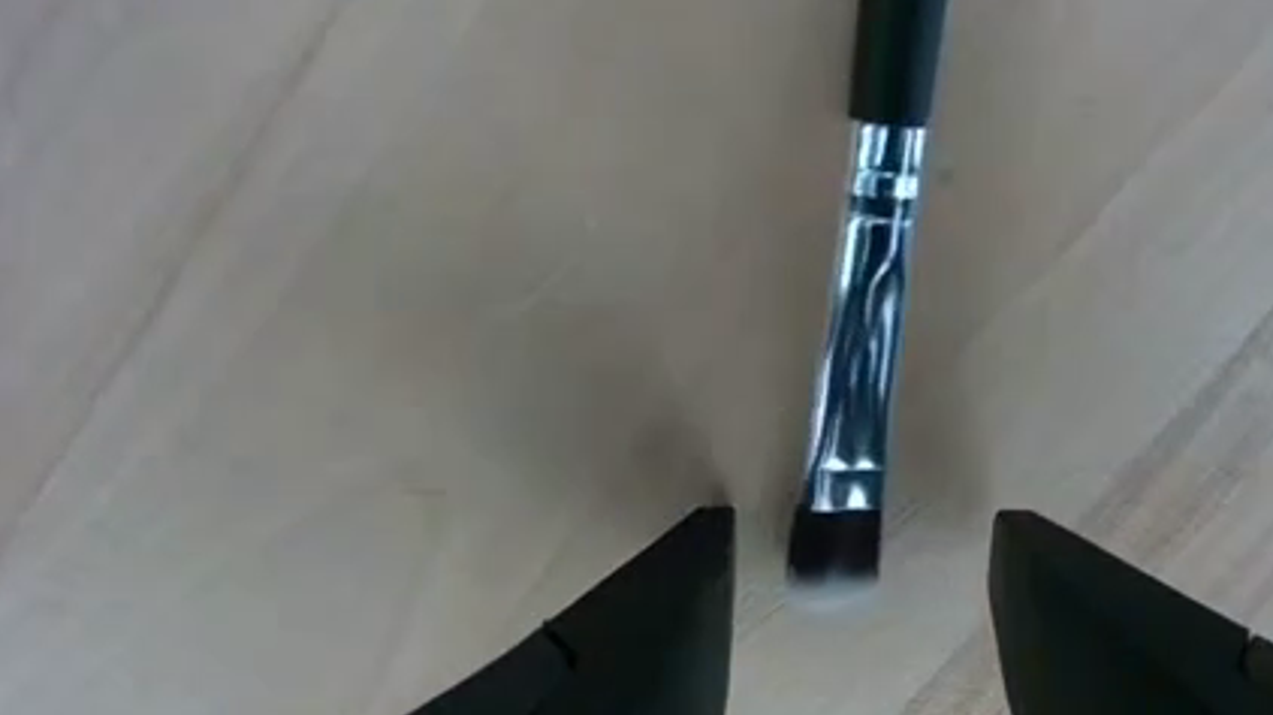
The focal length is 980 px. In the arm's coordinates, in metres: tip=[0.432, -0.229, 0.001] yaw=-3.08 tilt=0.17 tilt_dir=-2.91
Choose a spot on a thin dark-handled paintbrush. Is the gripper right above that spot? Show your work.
Thin dark-handled paintbrush: at (855, 345)
Where the gripper would land: (859, 550)
Gap right in the image ≈ -0.001 m
Gap up in the image ≈ 0.024 m
Image right, in the arm's axes = (cos(yaw), sin(yaw)) = (cos(-3.08), sin(-3.08)) = (-0.998, -0.062)
Image up, in the arm's axes = (-sin(yaw), cos(yaw)) = (0.062, -0.998)
Move = gap right · image right + gap up · image up = -0.001 · (-0.998, -0.062) + 0.024 · (0.062, -0.998) = (0.002, -0.024) m
New position = tip + move = (0.432, -0.229) + (0.002, -0.024) = (0.434, -0.253) m
Length of the move = √(0.002² + (-0.024)²) = 0.024 m
Lined up (within 0.02 m)? 0.024 ≥ 0.02, so no
